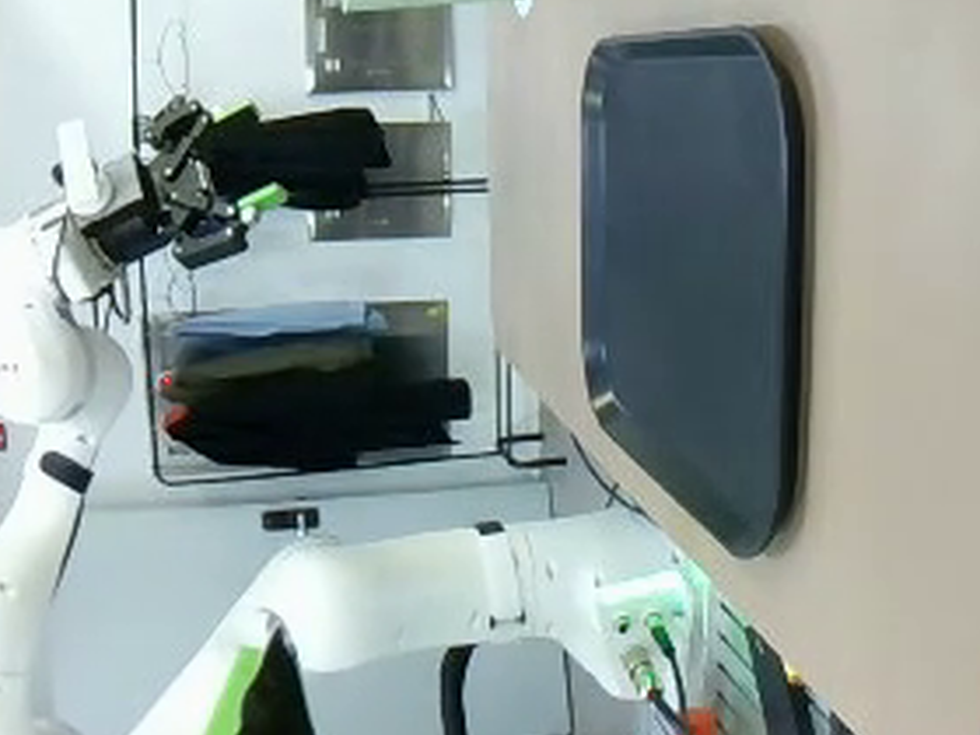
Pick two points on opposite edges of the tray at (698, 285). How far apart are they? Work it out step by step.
Actual size ≈ 26.7 cm
Edge pixels: (694, 29), (694, 519)
Apparent size = 519 - 29 = 490 px
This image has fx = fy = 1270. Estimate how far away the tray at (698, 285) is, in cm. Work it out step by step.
Depth = focal length * actual size / apparent size = 1270 * 26.7 / 490 = 69.2 cm
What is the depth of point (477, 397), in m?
4.601
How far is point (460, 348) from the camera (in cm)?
457.5
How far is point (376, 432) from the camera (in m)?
4.452
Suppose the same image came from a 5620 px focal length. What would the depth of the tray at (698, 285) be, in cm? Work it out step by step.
Depth = focal length * actual size / apparent size = 5620 * 26.7 / 490 = 306.2 cm
